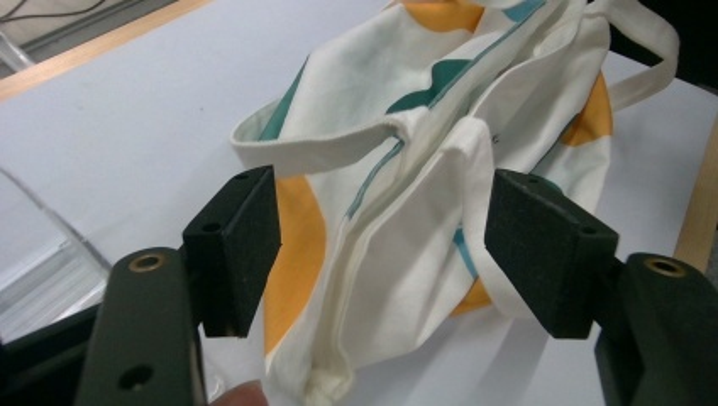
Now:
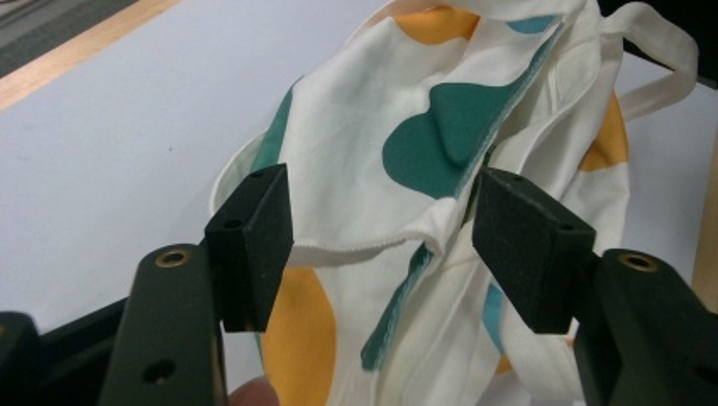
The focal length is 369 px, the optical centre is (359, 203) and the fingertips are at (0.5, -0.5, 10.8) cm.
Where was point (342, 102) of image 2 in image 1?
[351, 66]
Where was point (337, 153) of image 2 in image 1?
[343, 108]
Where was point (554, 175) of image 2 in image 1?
[535, 137]
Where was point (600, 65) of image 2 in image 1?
[584, 42]
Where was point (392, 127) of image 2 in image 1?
[395, 98]
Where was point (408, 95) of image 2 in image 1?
[415, 75]
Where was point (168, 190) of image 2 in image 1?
[196, 140]
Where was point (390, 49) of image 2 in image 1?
[399, 32]
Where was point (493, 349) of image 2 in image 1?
[466, 272]
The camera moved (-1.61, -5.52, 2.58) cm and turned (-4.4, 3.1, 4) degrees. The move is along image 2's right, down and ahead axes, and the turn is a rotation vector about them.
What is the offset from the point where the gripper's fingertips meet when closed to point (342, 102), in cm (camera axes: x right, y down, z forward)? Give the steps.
Match in image 1: (351, 66)
Lens distortion: small
With the camera's turn undone = (351, 66) rotated by (4.4, -3.1, -4) degrees = (319, 34)
Shift in y = 34 − 102 = -68 px
Pixels from centre = 34 − 203 = -169 px
Depth = (focal length × move down − pixels from centre × move ahead) ÷ shift = (369 × (-5.52) − (-169) × 2.58) ÷ (-68) = (-2036.88 − (-436.02)) ÷ (-68) = -1600.86 ÷ (-68) = 23.5 cm
Right of the camera = (x − centre x) × depth ÷ focal length = (342 − 359) × 23.5 ÷ 369 = -1.1 cm
Down from the camera = (y − centre y) × depth ÷ focal length = (102 − 203) × 23.5 ÷ 369 = -6.4 cm
From the fingertips = (right, down, depth) − fingertips = (-1.1, -6.4, 23.5) − (0.5, -0.5, 10.8) = (-1.6, -5.9, 12.7) cm
Between the fingers? no
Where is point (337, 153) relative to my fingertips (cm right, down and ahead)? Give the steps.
Match in image 1: (343, 108)
Lens distortion: small
With the camera's turn undone = (343, 108) rotated by (4.4, -3.1, -4) degrees = (315, 79)
Shift in y = 79 − 153 = -74 px
Pixels from centre = 79 − 203 = -124 px
Depth = (focal length × move down − pixels from centre × move ahead) ÷ shift = (369 × (-5.52) − (-124) × 2.58) ÷ (-74) = (-2036.88 − (-319.92)) ÷ (-74) = -1716.96 ÷ (-74) = 23.2 cm
Right of the camera = (x − centre x) × depth ÷ focal length = (337 − 359) × 23.2 ÷ 369 = -1.4 cm
Down from the camera = (y − centre y) × depth ÷ focal length = (153 − 203) × 23.2 ÷ 369 = -3.1 cm
From the fingertips = (right, down, depth) − fingertips = (-1.4, -3.1, 23.2) − (0.5, -0.5, 10.8) = (-1.9, -2.6, 12.4) cm
Between the fingers? no
